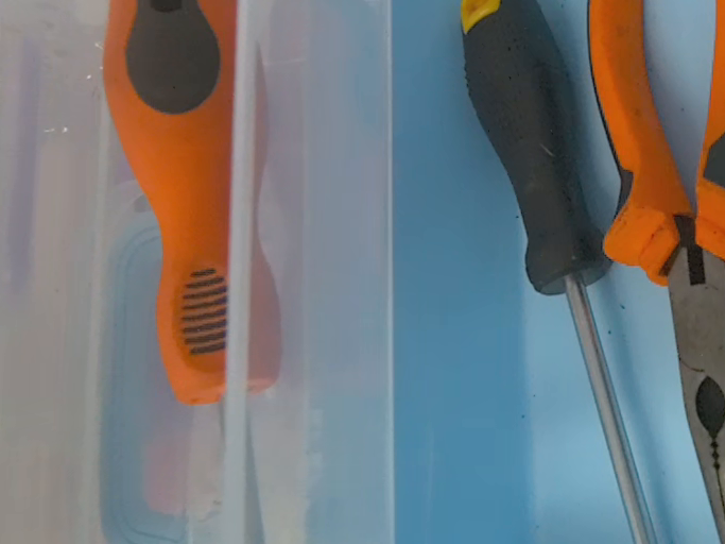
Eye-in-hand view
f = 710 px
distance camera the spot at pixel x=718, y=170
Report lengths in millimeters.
I'd say 142 mm.

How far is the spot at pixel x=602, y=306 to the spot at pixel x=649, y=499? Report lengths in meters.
Approximately 0.049 m.

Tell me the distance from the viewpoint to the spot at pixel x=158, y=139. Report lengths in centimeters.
I'd say 17.0 cm.

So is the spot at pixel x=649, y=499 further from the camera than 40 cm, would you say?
no

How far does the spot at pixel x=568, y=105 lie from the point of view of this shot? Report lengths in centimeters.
Depth: 20.0 cm.

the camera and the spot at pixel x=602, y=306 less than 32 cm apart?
yes

